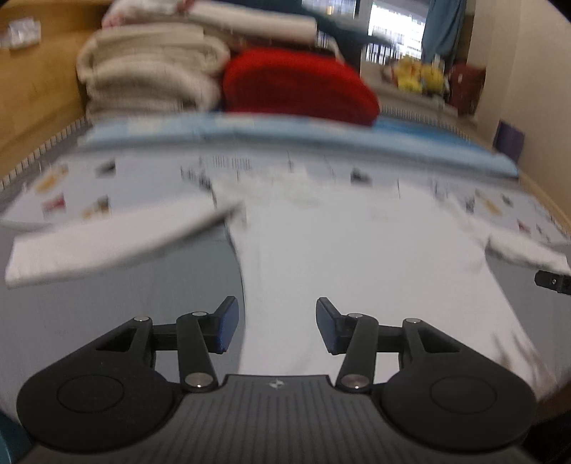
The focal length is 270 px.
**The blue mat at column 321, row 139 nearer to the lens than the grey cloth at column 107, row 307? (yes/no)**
No

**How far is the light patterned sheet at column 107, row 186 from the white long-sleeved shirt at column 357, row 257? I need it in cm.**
50 cm

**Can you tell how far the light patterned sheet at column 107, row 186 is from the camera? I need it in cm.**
47 cm

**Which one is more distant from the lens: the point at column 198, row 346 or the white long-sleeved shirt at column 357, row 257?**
The white long-sleeved shirt at column 357, row 257

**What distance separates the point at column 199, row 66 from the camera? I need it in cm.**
77 cm

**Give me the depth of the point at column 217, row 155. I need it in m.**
0.61 m

